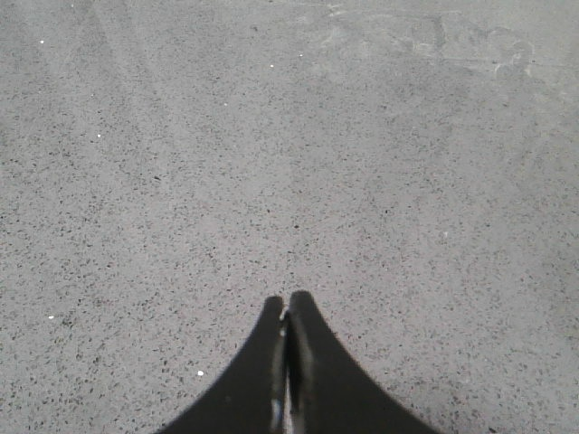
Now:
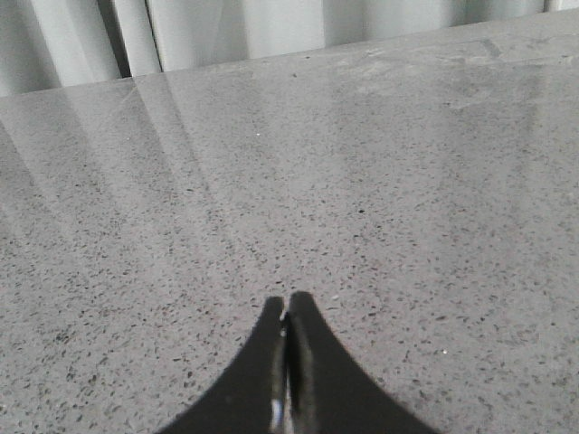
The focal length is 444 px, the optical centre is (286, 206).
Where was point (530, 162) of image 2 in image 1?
[428, 194]
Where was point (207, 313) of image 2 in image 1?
[176, 312]
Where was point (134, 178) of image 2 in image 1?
[104, 153]
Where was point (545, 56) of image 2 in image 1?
[478, 58]
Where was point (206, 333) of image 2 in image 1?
[176, 329]
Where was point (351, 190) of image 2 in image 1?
[291, 201]
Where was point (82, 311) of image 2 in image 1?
[79, 299]
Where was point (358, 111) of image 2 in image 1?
[309, 100]
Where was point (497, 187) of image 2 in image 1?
[397, 217]
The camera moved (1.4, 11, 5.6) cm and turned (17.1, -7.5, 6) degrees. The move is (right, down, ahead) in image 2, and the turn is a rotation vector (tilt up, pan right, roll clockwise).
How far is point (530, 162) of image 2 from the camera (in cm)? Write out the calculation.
Same point in image 1: (428, 194)
Lens distortion: small
With the camera's turn undone = (428, 194) rotated by (-17.1, 7.5, -6) degrees = (507, 313)
Shift in y = 313 − 162 = 151 px
Pixels from centre = 313 − 206 = 107 px
Depth = (focal length × move down − pixels from centre × move ahead) ÷ shift = (444 × 11 − 107 × 5.6) ÷ 151 = (4884 − 599.2) ÷ 151 = 4284.8 ÷ 151 = 28.4 cm
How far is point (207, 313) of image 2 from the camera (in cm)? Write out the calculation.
Same point in image 1: (176, 312)
Lens distortion: small
With the camera's turn undone = (176, 312) rotated by (-17.1, 7.5, -6) degrees = (246, 473)
Shift in y = 473 − 313 = 160 px
Pixels from centre = 473 − 206 = 267 px
Depth = (focal length × move down − pixels from centre × move ahead) ÷ shift = (444 × 11 − 267 × 5.6) ÷ 160 = (4884 − 1495.2) ÷ 160 = 3388.8 ÷ 160 = 21.2 cm
